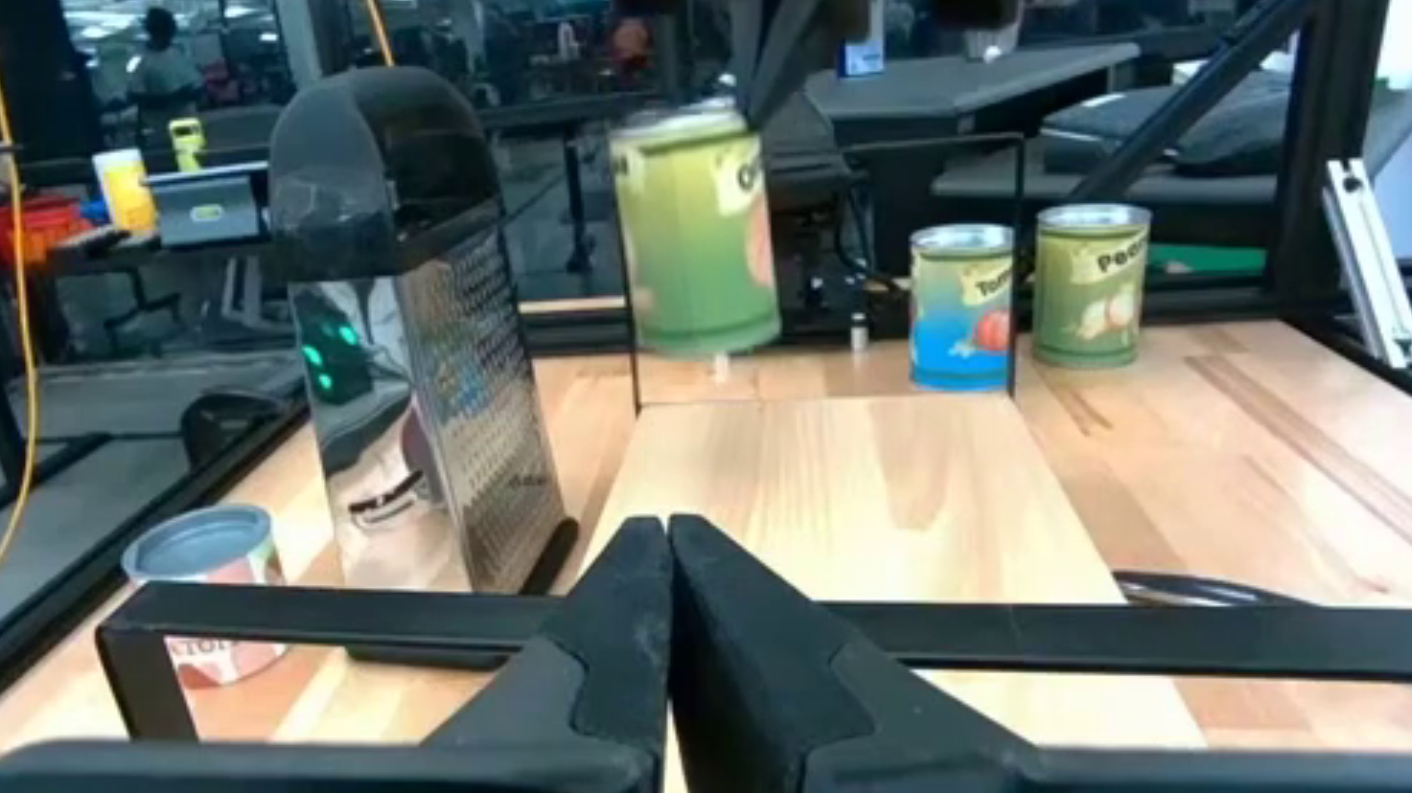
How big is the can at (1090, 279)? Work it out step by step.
Actual size ≈ 11.1 cm
Opposite edges: (1086, 367), (1095, 204)
Size in pixels = sqrt((1095 - 1086)^2 + (367 - 204)^2) = 163 px
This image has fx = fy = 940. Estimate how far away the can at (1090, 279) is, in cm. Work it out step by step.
Distance = focal length * actual size / size in pixels = 940 * 11.1 / 163 = 64.0 cm
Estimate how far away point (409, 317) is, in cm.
35.6
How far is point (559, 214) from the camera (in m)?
3.895
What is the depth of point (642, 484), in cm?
44.6
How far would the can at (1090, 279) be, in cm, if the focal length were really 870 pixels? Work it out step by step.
Distance = focal length * actual size / size in pixels = 870 * 11.1 / 163 = 59.2 cm
